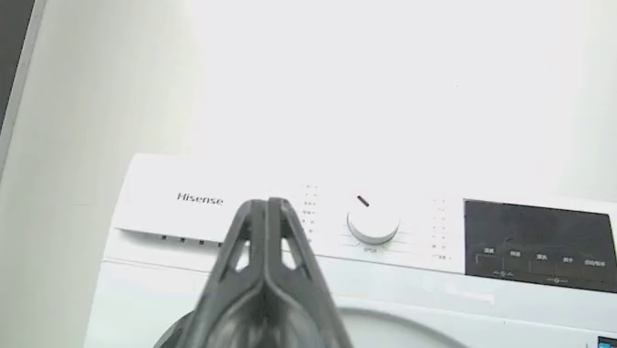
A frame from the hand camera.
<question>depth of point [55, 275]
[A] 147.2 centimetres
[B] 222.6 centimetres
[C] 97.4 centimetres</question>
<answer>[C] 97.4 centimetres</answer>
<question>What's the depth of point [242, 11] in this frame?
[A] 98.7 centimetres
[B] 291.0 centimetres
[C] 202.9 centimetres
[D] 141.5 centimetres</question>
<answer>[A] 98.7 centimetres</answer>
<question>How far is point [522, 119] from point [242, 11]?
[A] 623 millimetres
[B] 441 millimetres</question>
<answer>[A] 623 millimetres</answer>
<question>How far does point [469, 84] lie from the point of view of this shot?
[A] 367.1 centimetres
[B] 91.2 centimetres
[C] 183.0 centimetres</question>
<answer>[B] 91.2 centimetres</answer>
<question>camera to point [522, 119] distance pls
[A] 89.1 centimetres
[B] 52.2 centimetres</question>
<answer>[A] 89.1 centimetres</answer>
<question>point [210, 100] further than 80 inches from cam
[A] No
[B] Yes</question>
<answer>[A] No</answer>
